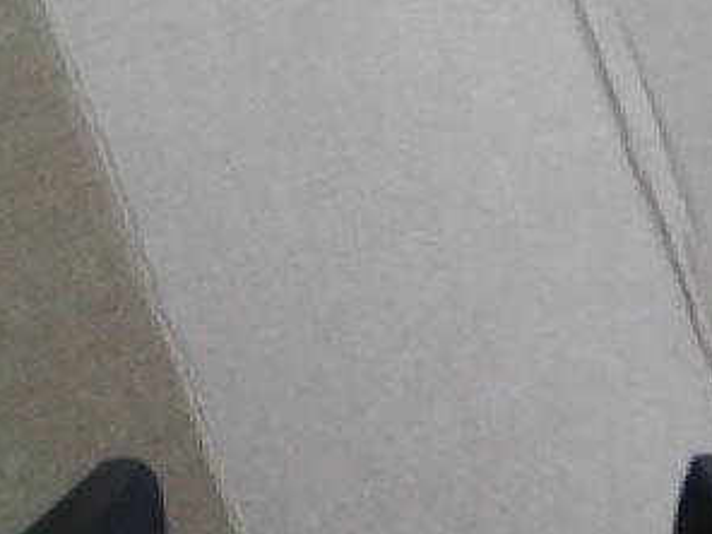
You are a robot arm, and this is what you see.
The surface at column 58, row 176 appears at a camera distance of 10 inches.
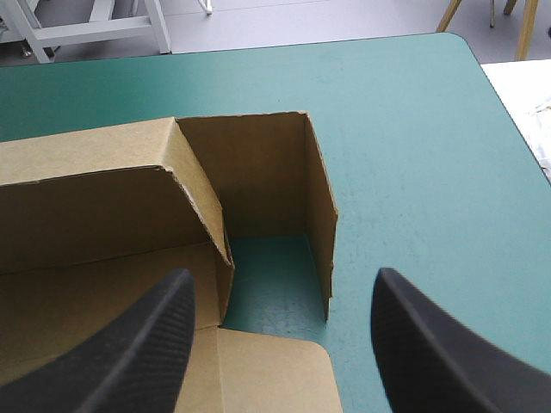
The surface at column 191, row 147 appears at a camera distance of 14 inches.
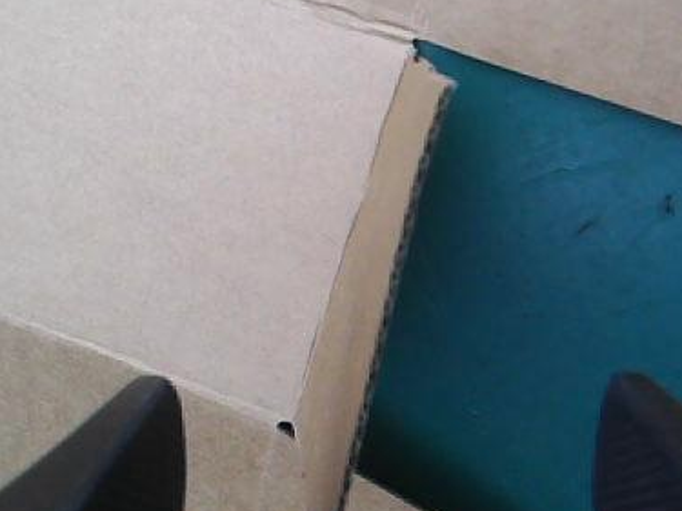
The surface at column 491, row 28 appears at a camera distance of 8 inches.
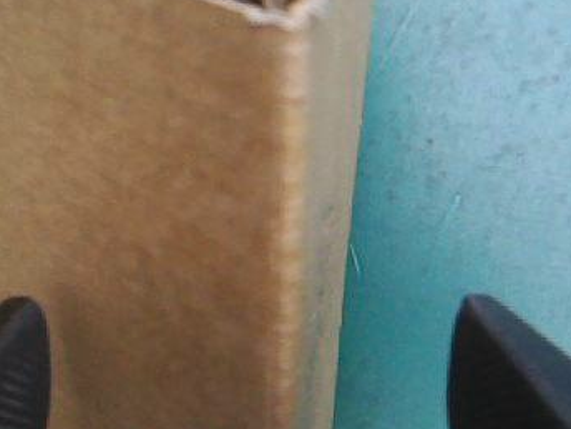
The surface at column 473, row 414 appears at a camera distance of 5 inches.
